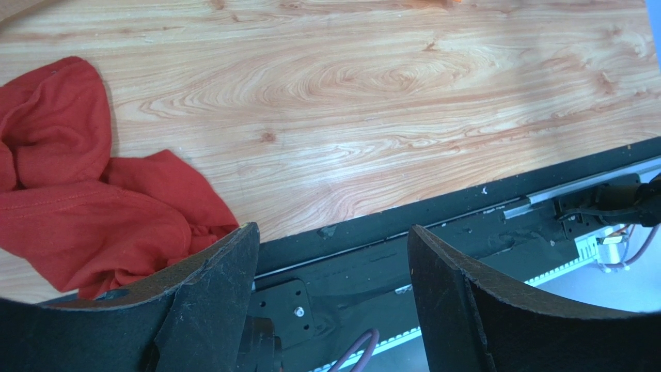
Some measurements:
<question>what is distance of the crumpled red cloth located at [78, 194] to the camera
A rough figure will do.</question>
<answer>Looking through the camera, the crumpled red cloth located at [78, 194] is about 0.28m away.</answer>
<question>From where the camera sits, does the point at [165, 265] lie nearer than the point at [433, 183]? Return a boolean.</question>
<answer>True</answer>
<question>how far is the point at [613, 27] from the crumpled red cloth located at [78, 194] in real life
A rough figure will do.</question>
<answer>The real-world distance between the crumpled red cloth located at [78, 194] and the point at [613, 27] is approximately 0.83m.</answer>
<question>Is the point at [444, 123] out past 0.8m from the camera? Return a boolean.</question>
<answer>False</answer>
